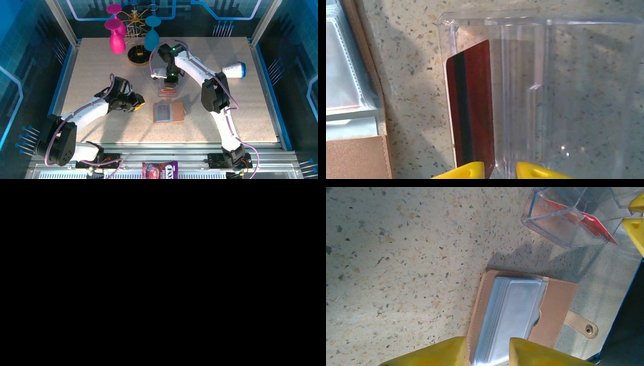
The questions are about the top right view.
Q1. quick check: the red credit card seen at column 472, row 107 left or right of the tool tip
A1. My answer: left.

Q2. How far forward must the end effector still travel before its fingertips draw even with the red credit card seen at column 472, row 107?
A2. Around 3.5 cm to go.

